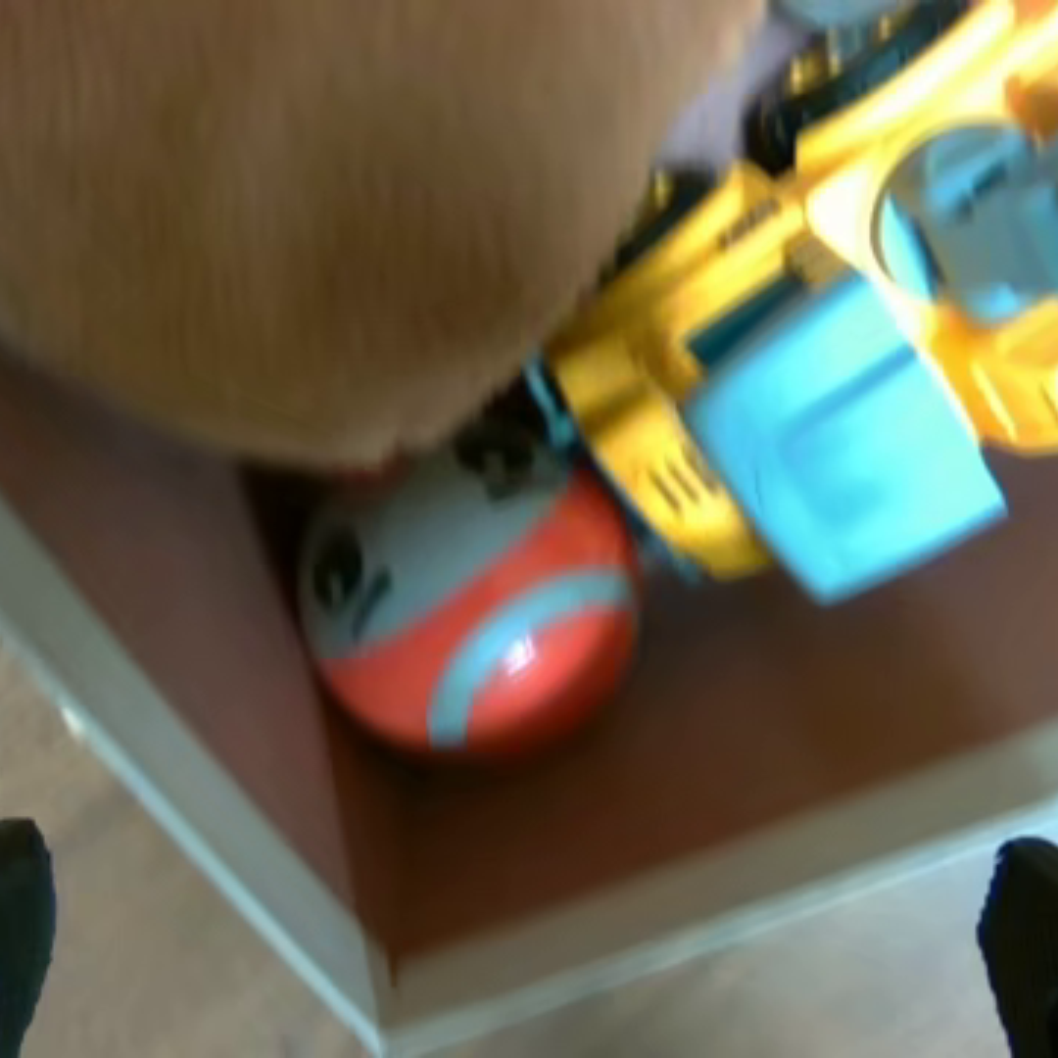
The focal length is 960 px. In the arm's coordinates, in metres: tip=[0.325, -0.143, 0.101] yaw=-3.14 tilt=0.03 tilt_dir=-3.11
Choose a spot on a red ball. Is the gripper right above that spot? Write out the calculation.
Red ball: at (471, 568)
Going straight down, the gripper lands at: (508, 598)
Error right in the picture ≈ -0.006 m
Error up in the picture ≈ 0.004 m
Picture right, in the arm's axes = (cos(yaw), sin(yaw)) = (cos(-3.14), sin(-3.14)) = (-1.000, -0.002)
Picture up, in the arm's axes = (-sin(yaw), cos(yaw)) = (0.002, -1.000)
Move = error right * picture right + error up * picture up = -0.006 * (-1.000, -0.002) + 0.004 * (0.002, -1.000) = (0.006, -0.004) m
Goal = tip + move = (0.325, -0.143) + (0.006, -0.004) = (0.331, -0.147) m
Length of the move = sqrt(0.006^2 + (-0.004)^2) = 0.007 m
Lined up (within 0.02 m)? 0.007 < 0.02, so yes
